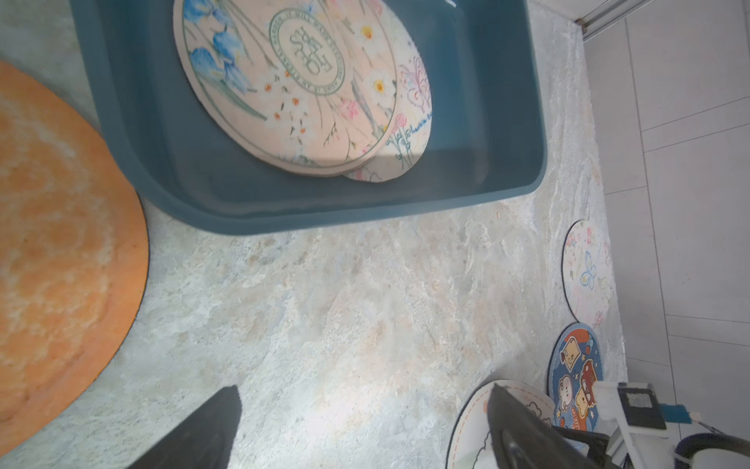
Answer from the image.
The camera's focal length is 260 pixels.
- What move in the plane at right angles to the fingers makes the tool tip face the orange coaster near <74, 237> head-on? In inches, please. Count right and down as positive.
= [-6.5, -1.0]
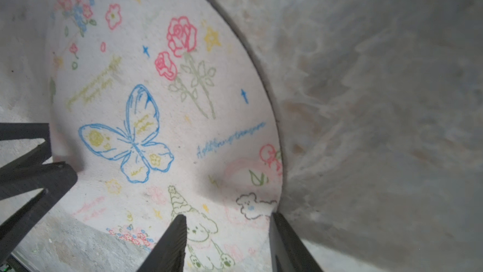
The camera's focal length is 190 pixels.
- What move in the plane at right angles to the fingers makes the tool tip face the pale coaster near <164, 121> head-on? In inches, please. Count right and down as positive.
= [-1.4, -1.5]
